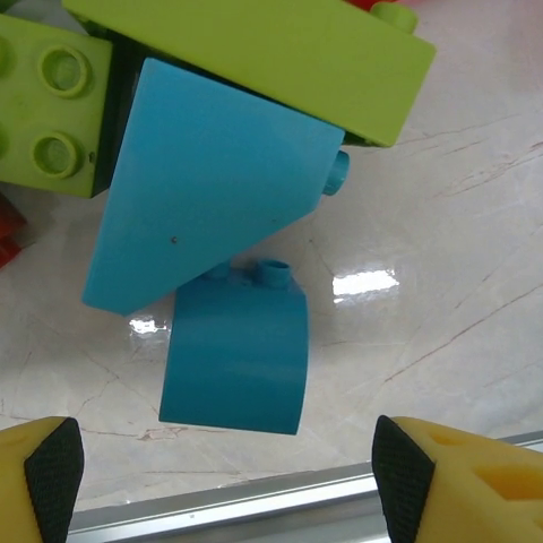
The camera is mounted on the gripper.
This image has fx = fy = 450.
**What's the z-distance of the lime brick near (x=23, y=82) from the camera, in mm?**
The depth is 85 mm.

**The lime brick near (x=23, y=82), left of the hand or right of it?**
Left for the lime brick near (x=23, y=82).

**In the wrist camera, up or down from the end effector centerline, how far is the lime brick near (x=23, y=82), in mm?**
Roughly 68 mm up.

